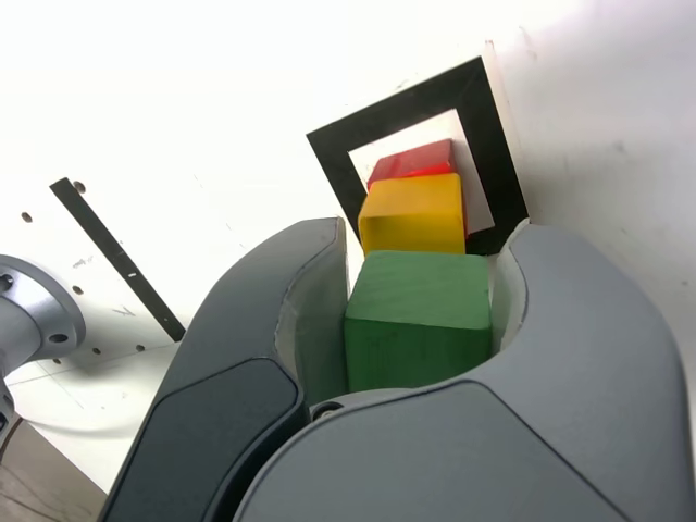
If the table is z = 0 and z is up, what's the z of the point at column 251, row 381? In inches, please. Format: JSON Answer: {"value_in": 7.2}
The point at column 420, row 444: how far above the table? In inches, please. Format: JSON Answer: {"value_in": 7.6}
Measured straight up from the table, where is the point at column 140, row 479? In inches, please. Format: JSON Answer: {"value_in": 7.9}
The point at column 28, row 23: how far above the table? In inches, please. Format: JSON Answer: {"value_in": 0.0}
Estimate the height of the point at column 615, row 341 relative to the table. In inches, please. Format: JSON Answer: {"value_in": 6.7}
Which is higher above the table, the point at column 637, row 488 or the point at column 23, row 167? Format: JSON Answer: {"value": "point at column 637, row 488"}
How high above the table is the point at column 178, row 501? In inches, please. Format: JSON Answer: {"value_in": 8.0}
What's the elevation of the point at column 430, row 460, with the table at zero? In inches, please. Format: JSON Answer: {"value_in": 7.6}
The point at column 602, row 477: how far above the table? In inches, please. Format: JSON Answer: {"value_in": 7.6}
